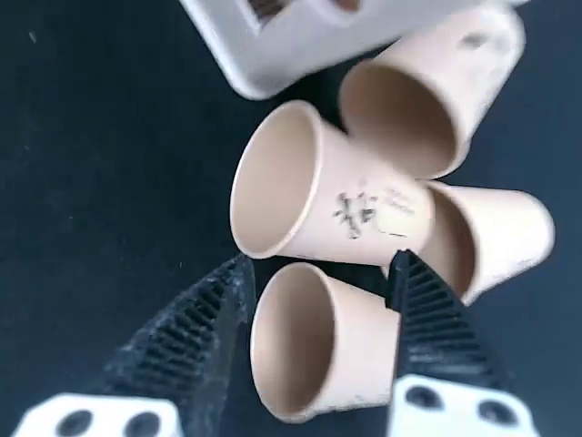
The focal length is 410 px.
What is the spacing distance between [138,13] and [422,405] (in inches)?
7.87

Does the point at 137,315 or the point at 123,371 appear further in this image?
the point at 137,315

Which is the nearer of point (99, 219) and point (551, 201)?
point (99, 219)

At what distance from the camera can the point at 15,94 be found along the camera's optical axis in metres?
0.179

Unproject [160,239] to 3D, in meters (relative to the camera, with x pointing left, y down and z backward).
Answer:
(0.062, 0.013, -0.204)

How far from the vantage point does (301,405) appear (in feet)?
0.645

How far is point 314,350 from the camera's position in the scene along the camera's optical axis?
0.228m

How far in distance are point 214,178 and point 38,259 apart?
0.287ft

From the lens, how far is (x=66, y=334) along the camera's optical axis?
0.194 meters

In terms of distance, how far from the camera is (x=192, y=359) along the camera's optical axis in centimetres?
9.4

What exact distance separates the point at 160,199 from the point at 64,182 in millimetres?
42

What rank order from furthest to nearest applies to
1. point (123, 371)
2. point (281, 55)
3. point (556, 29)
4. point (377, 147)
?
point (556, 29) → point (377, 147) → point (281, 55) → point (123, 371)

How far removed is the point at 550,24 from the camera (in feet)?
0.964

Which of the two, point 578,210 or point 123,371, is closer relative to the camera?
point 123,371

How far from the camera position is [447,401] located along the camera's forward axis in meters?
0.076

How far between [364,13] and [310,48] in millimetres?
38

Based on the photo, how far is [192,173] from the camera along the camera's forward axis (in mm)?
208

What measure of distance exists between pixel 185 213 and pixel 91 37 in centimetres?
9.1

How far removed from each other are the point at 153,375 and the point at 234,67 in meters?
0.158

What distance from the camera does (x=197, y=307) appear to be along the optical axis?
108 millimetres

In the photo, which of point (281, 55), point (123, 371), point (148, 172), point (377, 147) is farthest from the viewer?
point (377, 147)

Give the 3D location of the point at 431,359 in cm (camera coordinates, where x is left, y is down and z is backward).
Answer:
(-3.1, 3.1, -8.9)

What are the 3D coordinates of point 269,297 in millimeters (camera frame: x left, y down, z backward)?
(9, 46, -224)
